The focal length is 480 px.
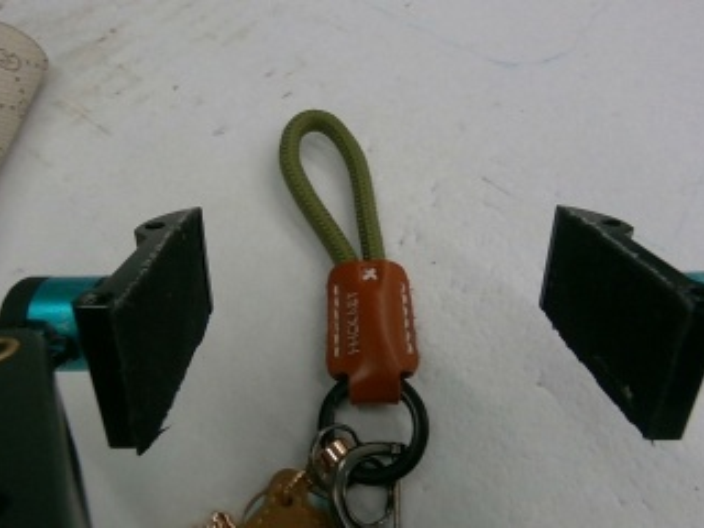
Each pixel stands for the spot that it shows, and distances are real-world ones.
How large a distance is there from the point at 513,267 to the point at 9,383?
0.137 metres

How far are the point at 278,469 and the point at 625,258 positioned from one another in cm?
9.1

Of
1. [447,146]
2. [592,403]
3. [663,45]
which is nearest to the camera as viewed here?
[592,403]

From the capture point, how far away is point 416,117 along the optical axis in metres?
0.190

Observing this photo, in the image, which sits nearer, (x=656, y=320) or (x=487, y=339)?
(x=656, y=320)

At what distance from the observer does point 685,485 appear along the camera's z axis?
123mm

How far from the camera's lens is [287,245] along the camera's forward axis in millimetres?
152

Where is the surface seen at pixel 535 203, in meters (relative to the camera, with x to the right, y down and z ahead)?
(0.065, -0.021, 0.172)

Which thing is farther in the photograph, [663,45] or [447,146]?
[663,45]

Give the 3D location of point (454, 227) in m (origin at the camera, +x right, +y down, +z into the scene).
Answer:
(0.034, -0.012, 0.163)

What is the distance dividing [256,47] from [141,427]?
0.579ft

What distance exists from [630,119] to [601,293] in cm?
14.4

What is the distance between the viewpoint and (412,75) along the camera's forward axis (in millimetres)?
204

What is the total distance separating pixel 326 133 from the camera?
0.576 feet

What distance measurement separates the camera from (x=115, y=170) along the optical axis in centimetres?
16.3

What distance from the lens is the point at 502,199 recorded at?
17.2 cm

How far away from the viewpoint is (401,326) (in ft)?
0.428
